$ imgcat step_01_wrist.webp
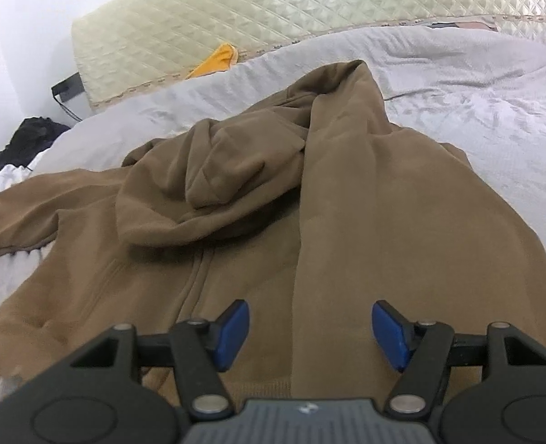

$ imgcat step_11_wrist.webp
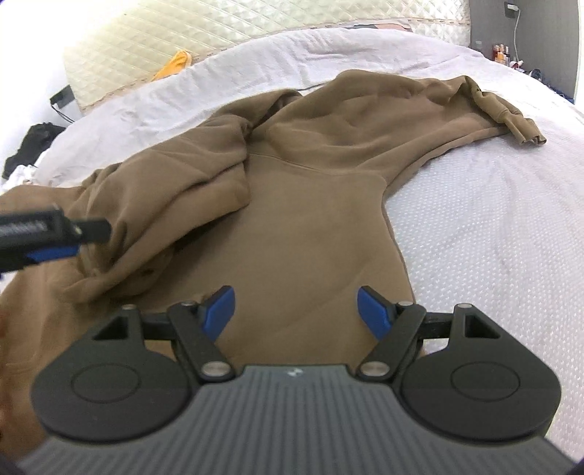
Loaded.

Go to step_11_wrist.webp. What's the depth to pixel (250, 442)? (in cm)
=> Roughly 3.7 centimetres from the viewpoint.
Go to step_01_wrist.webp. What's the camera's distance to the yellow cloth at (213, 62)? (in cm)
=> Somewhere near 94.5 centimetres.
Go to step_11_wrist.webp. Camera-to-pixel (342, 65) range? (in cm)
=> The depth is 66.0 centimetres.
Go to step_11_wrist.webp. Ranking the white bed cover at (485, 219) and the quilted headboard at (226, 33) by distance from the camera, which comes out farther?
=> My answer is the quilted headboard.
